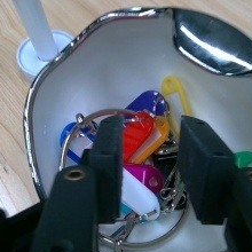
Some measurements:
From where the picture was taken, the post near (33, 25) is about 19.7 cm away.
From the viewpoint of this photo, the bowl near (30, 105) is 12.7 cm away.
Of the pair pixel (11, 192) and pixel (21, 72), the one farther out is pixel (21, 72).
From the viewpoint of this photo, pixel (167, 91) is 18.0 cm away.
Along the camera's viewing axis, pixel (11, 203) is 19.0 cm out.
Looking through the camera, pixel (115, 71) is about 16.6 cm away.
